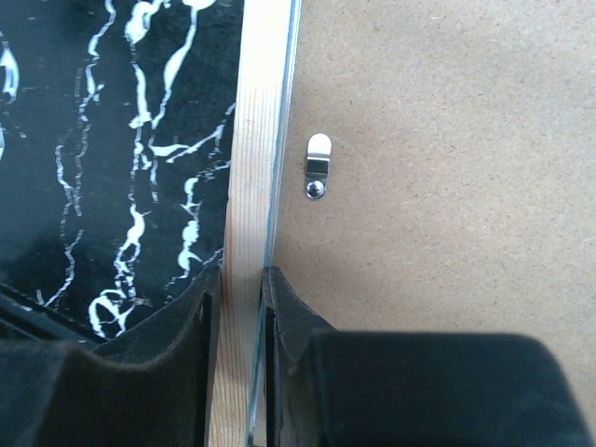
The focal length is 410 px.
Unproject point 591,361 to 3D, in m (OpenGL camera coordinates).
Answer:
(0.130, -0.061, -0.189)

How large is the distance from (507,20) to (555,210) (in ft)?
0.252

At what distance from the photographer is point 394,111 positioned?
172 millimetres

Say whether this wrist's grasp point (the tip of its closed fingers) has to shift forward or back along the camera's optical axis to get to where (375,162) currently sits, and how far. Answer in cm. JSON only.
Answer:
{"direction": "forward", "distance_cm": 3.0}

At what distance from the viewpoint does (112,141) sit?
0.215 metres

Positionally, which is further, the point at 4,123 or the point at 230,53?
the point at 4,123

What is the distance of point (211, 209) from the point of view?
0.213 m

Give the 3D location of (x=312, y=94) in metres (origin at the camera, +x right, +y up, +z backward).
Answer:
(0.006, 0.055, -0.173)

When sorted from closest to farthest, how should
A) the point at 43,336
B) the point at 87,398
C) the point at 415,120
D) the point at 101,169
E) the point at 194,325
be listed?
the point at 87,398 → the point at 194,325 → the point at 415,120 → the point at 101,169 → the point at 43,336

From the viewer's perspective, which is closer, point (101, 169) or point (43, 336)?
point (101, 169)

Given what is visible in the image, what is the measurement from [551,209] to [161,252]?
0.189 meters

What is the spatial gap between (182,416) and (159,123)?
171mm

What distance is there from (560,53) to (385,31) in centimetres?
6.4

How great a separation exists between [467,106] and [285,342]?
0.435 feet

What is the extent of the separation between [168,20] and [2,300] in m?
0.212

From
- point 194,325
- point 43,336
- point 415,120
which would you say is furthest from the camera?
point 43,336

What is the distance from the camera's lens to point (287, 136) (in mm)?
177

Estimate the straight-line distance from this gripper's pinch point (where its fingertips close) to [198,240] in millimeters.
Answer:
79

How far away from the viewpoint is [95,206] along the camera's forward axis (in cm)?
22.5

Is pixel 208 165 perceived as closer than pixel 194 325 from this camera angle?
No

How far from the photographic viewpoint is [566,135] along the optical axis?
0.165m

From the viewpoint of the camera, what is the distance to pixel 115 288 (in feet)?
0.772

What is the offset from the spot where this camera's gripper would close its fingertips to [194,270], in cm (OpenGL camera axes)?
(-3.7, -0.7, -7.5)

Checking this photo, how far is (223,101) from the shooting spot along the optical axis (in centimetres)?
19.9

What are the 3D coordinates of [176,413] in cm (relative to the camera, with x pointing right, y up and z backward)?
(-2.0, -3.1, -6.4)

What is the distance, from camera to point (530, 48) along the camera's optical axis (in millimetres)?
159

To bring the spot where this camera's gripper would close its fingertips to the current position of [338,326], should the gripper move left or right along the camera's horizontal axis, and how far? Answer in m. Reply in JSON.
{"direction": "right", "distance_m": 0.041}
